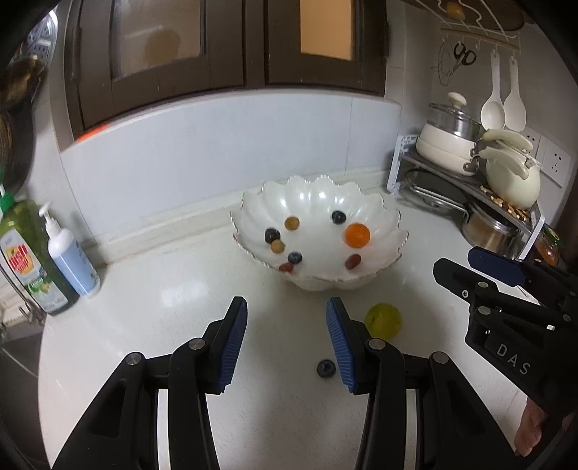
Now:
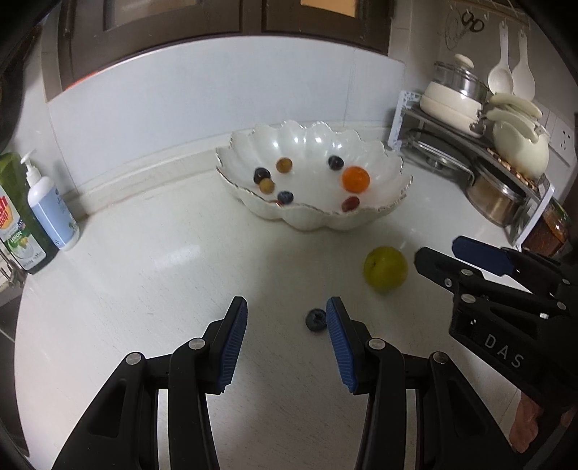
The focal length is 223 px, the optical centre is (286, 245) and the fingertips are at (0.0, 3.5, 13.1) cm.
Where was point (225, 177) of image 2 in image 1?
[239, 243]
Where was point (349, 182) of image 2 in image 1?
[351, 239]
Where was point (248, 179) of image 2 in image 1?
[260, 240]
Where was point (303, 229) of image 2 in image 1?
[312, 291]
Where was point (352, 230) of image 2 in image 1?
[354, 290]
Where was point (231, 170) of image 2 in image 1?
[245, 232]
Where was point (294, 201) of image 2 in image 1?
[303, 261]
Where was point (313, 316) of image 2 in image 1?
[323, 366]
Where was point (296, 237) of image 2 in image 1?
[306, 298]
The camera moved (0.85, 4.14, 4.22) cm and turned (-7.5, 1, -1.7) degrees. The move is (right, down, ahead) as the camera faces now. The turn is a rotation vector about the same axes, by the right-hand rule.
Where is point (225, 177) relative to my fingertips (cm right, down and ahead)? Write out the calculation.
Same point in image 1: (239, 243)
Lens distortion: too large to triangulate
Depth by eye ≈ 25.1 cm
Right of the camera ≈ -7.3 cm
Down from the camera ≈ -8.1 cm
Offset = (right, down, depth) - fingertips = (-7.3, -8.1, 25.1) - (0.0, 3.5, 13.1) = (-7.3, -11.6, 12.0) cm
Between the fingers? no
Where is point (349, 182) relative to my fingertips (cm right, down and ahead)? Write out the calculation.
Same point in image 1: (351, 239)
Lens distortion: too large to triangulate
Depth by eye ≈ 32.2 cm
Right of the camera ≈ 9.6 cm
Down from the camera ≈ -9.7 cm
Offset = (right, down, depth) - fingertips = (9.6, -9.7, 32.2) - (0.0, 3.5, 13.1) = (9.6, -13.2, 19.1) cm
Between the fingers? no
